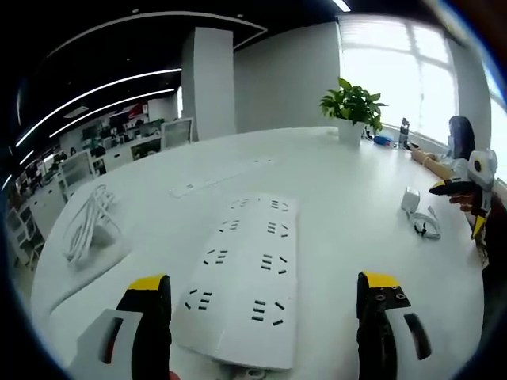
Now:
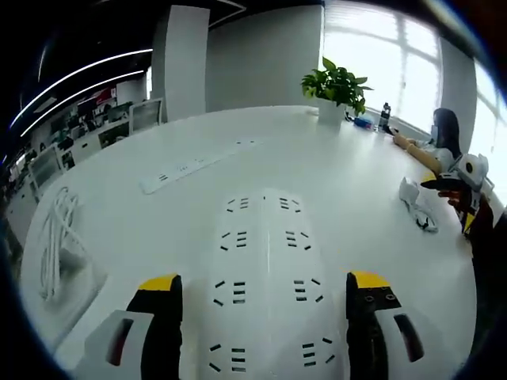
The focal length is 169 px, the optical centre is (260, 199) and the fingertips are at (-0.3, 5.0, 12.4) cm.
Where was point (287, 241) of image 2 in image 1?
[267, 228]
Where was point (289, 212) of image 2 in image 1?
[277, 211]
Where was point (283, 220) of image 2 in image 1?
[270, 215]
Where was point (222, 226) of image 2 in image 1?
[223, 217]
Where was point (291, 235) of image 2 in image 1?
[273, 225]
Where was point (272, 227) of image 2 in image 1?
[258, 219]
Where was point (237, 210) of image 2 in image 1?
[237, 207]
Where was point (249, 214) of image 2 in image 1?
[244, 210]
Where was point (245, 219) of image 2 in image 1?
[240, 213]
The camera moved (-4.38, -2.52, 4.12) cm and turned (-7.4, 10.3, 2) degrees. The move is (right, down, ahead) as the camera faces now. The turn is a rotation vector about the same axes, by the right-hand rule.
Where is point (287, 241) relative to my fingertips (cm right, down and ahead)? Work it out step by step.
Match in image 1: (267, 228)
Lens distortion: small
Without the rotation = (267, 228) rotated by (7.4, -10.3, -2) degrees = (237, 206)
Shift in x = 237 − 287 = -50 px
Pixels from centre = 237 − 260 = -23 px
Depth = (focal length × move right − pixels from centre × move ahead) / shift = (169 × (-4.38) − (-23) × 4.12) / (-50) = (-740.22 − (-94.76)) / (-50) = -645.46 / (-50) = 12.9 cm
Right of the camera = (x − centre x) × depth / focal length = (287 − 260) × 12.9 / 169 = 2.1 cm
Down from the camera = (y − centre y) × depth / focal length = (241 − 199) × 12.9 / 169 = 3.2 cm
Offset = (right, down, depth) − fingertips = (2.1, 3.2, 12.9) − (-0.3, 5.0, 12.4) = (2.4, -1.8, 0.5) cm
Is that point where the fingertips would close? maybe
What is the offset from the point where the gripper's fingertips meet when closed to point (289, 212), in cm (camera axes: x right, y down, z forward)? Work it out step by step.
Match in image 1: (277, 211)
Lens distortion: small
Without the rotation = (277, 211) rotated by (7.4, -10.3, -2) degrees = (247, 189)
Shift in x = 247 − 289 = -42 px
Pixels from centre = 247 − 260 = -13 px
Depth = (focal length × move right − pixels from centre × move ahead) / shift = (169 × (-4.38) − (-13) × 4.12) / (-42) = (-740.22 − (-53.56)) / (-42) = -686.66 / (-42) = 16.3 cm
Right of the camera = (x − centre x) × depth / focal length = (289 − 260) × 16.3 / 169 = 2.8 cm
Down from the camera = (y − centre y) × depth / focal length = (212 − 199) × 16.3 / 169 = 1.3 cm
Offset = (right, down, depth) − fingertips = (2.8, 1.3, 16.3) − (-0.3, 5.0, 12.4) = (3.1, -3.7, 3.9) cm
Is that point where the fingertips would close? no
